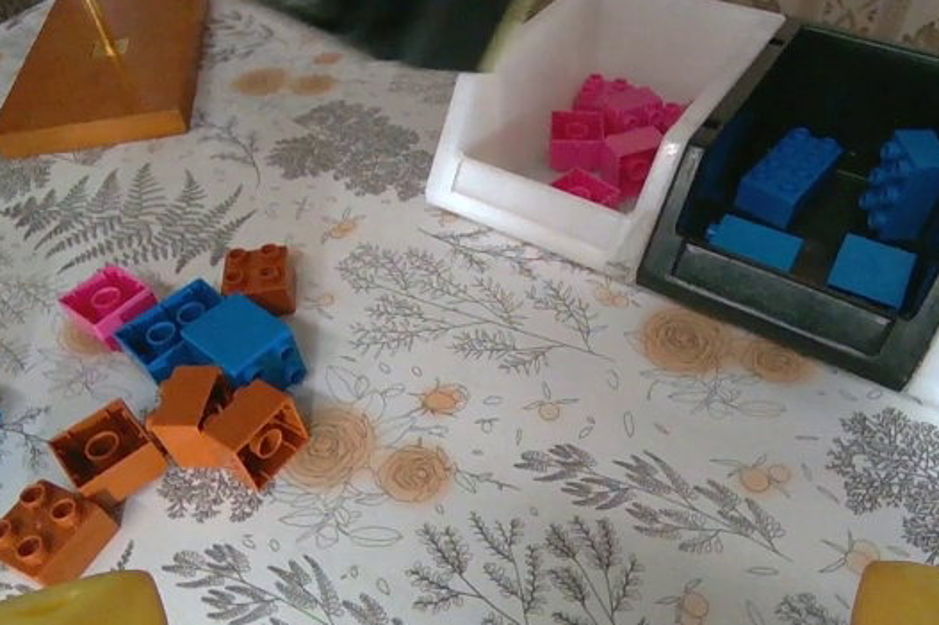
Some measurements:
Input: Depth-wise, the blue brick at x=777, y=186 or the orange brick at x=259, y=431: which comes first?
Output: The orange brick
Input: Give the depth of the small brown plastic brick at x=54, y=533 relative to the camera. I need it in inches. Round it.
Output: 10 in
Input: teleop here, will the small brown plastic brick at x=54, y=533 fit between the pads at 3 in open? Reply YES or NO.
Output: YES
Input: For a 0.85 in opening, is the orange brick at x=259, y=431 narrow enough? Reply YES or NO.
Output: NO
